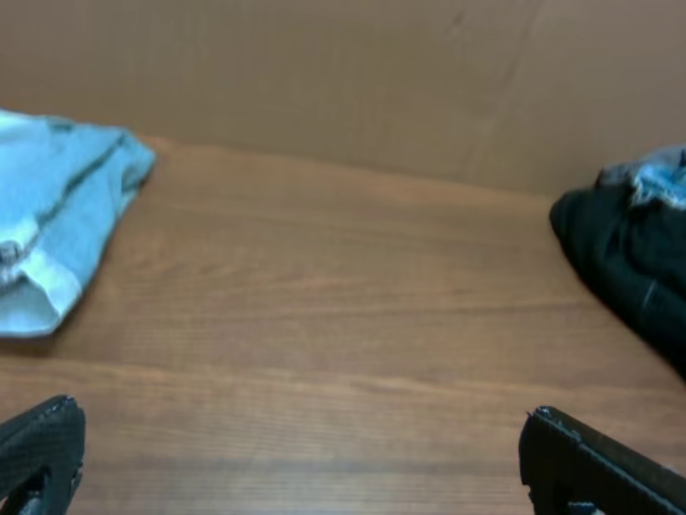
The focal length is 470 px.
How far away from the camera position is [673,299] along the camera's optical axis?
20.05 inches

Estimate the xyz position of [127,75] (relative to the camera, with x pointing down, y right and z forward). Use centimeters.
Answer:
(-22.5, -26.6, 55.1)

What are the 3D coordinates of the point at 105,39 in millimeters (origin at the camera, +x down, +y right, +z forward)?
(-257, -280, 523)

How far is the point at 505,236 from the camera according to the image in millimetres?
630

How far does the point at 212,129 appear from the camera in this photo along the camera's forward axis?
613mm

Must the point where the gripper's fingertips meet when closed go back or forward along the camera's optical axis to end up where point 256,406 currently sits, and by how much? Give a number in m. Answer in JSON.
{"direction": "forward", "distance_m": 0.237}

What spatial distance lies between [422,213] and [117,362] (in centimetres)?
42.0

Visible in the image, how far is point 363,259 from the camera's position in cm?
50.6

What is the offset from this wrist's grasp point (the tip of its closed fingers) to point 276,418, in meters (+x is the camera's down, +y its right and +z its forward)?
(0.081, -0.039, 0.235)

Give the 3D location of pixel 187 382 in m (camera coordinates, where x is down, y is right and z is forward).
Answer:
(0.092, -0.114, 0.331)

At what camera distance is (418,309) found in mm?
466

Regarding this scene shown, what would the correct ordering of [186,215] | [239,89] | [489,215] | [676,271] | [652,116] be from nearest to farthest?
1. [186,215]
2. [676,271]
3. [239,89]
4. [489,215]
5. [652,116]

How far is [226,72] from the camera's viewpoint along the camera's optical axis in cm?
57.1

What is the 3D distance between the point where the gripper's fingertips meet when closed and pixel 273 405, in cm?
25.7

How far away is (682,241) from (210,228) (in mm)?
521

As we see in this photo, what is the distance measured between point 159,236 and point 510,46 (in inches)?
19.86

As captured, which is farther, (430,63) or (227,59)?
(430,63)

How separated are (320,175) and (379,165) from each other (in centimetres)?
10.7

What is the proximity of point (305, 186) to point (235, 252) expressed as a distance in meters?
0.171

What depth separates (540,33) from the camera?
0.618 m

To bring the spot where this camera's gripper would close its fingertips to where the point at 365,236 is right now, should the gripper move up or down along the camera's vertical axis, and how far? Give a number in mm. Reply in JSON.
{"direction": "up", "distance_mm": 58}

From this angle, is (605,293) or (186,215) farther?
(605,293)

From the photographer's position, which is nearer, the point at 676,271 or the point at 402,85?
the point at 676,271

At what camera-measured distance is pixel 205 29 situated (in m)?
0.537

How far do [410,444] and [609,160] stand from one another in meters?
0.630

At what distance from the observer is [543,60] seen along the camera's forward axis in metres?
0.642

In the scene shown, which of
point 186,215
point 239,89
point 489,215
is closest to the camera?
point 186,215
